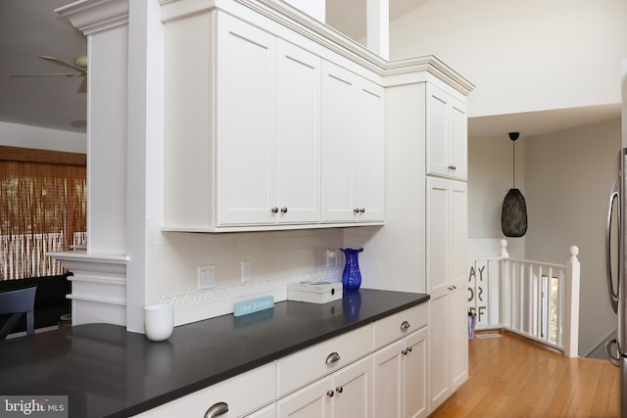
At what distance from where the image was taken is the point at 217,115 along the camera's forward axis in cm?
205

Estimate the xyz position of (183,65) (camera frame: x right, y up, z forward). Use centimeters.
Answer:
(-56, 62, 216)

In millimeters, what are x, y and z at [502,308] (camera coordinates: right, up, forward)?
(2112, -1119, 5594)

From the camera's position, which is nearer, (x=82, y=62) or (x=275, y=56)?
(x=275, y=56)

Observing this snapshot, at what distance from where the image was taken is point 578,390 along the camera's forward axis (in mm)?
3871

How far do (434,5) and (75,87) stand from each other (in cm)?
362

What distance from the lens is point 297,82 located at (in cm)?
251

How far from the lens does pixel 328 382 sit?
7.39 feet

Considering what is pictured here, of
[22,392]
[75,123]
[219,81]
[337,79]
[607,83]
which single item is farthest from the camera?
[75,123]

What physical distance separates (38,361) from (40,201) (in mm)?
5167

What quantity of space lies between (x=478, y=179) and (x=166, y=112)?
5.18 meters

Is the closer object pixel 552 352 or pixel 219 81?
pixel 219 81

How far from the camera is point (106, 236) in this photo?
93.0 inches

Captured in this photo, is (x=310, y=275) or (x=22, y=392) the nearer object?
(x=22, y=392)

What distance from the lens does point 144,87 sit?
85.3 inches

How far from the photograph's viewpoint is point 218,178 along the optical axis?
2.04 m

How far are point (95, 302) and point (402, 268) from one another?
73.9 inches

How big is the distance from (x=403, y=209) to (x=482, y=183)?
3.66m

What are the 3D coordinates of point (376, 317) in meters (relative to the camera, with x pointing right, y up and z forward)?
(0.33, -0.57, 2.63)

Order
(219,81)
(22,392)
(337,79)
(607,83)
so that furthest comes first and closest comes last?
(607,83) > (337,79) > (219,81) > (22,392)

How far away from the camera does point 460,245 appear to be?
3.78 meters

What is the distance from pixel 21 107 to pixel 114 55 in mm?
3728

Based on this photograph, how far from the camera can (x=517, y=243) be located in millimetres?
6688
